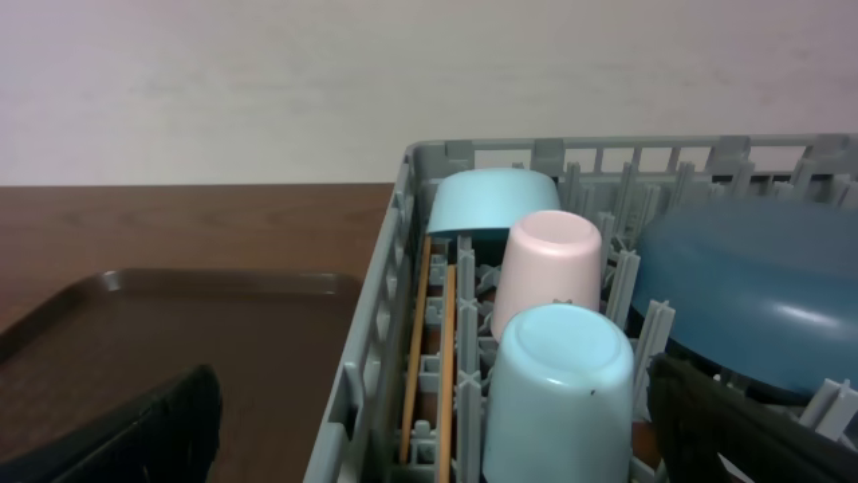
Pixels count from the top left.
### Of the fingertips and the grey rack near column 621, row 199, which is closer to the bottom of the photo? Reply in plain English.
The fingertips are nearer the bottom of the photo than the grey rack near column 621, row 199.

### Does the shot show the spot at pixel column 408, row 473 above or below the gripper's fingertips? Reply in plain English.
The spot at pixel column 408, row 473 appears below the gripper's fingertips in the shot.

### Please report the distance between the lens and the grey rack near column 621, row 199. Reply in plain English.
About 438 millimetres from the camera.

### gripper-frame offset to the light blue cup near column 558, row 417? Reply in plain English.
Move 54 millimetres right, 68 millimetres down and 59 millimetres forward.

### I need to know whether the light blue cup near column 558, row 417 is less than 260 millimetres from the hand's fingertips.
Yes

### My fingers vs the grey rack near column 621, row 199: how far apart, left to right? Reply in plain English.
Around 196 millimetres right.

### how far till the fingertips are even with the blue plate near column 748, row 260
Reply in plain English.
The blue plate near column 748, row 260: 154 millimetres.

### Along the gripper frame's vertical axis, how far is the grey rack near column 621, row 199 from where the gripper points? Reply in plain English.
The up/down offset of the grey rack near column 621, row 199 from the tool axis, in the gripper frame, is 74 millimetres down.

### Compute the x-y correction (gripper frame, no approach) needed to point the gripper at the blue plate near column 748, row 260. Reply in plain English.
Aligning the claw with the blue plate near column 748, row 260 in the gripper's frame takes 188 millimetres right and 45 millimetres down.

